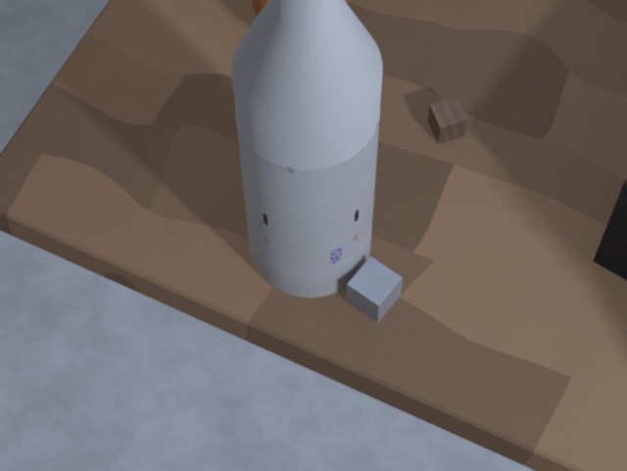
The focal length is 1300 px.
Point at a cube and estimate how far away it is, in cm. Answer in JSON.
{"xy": [373, 289], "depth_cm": 77.6}
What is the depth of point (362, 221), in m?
0.748
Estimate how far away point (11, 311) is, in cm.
175.1
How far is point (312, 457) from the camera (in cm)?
165.0
